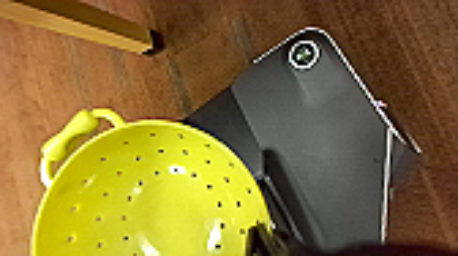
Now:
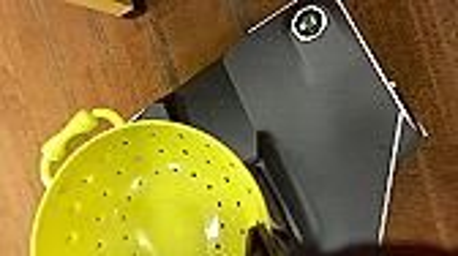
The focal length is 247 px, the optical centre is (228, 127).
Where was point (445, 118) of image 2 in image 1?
[445, 139]
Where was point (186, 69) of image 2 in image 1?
[199, 98]
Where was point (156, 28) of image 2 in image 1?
[172, 63]
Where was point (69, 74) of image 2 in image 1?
[93, 106]
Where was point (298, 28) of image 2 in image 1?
[295, 58]
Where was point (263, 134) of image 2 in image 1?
[268, 153]
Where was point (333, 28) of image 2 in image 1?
[325, 58]
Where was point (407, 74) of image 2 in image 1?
[403, 98]
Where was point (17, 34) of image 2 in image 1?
[49, 71]
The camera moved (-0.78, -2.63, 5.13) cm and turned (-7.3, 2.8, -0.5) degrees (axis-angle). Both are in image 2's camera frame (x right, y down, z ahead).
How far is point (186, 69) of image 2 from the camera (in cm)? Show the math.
Same point in image 1: (199, 98)
Lens distortion: small
With the camera's turn undone = (199, 98) rotated by (7.3, -2.8, 0.5) degrees = (186, 65)
Disparity in y = 65 - 69 = -4 px, too small to triangulate
Depth by eye ≈ 85.6 cm
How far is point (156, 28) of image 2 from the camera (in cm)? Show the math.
Same point in image 1: (172, 63)
Lens distortion: small
With the camera's turn undone = (172, 63) rotated by (7.3, -2.8, 0.5) degrees = (157, 26)
Disparity in y = 26 - 28 = -2 px, too small to triangulate
Depth by eye ≈ 87.6 cm
